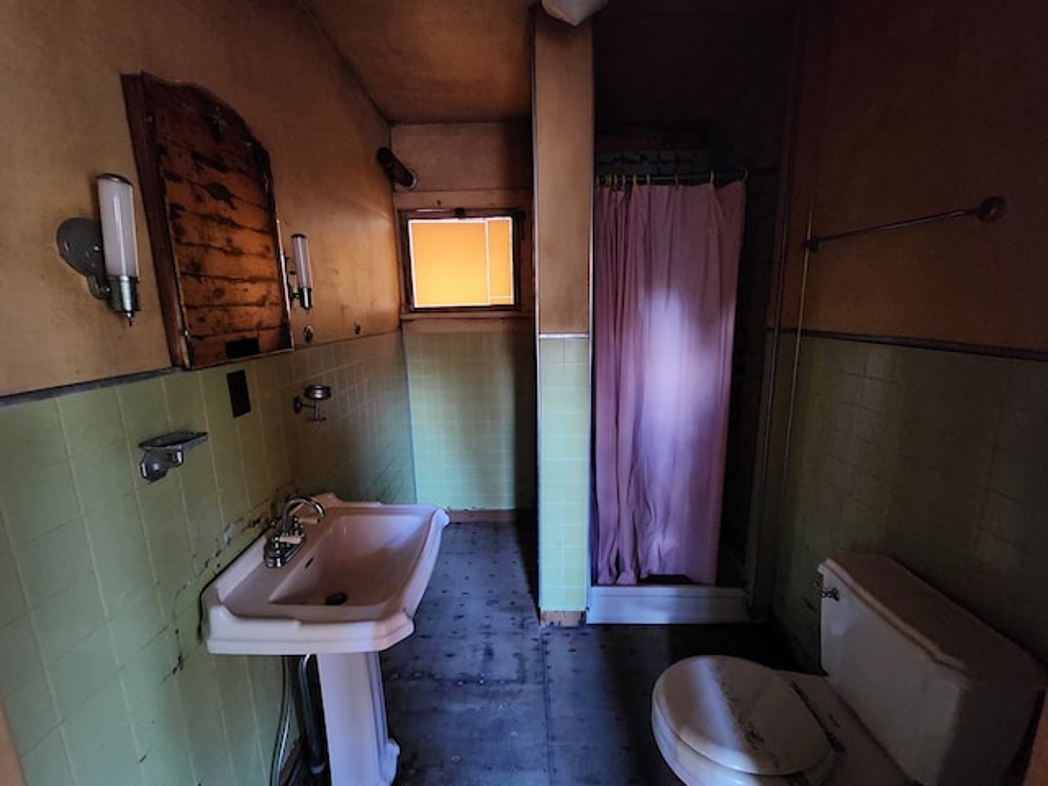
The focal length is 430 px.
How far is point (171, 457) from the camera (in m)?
0.884
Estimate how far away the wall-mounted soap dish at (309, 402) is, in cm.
147.1
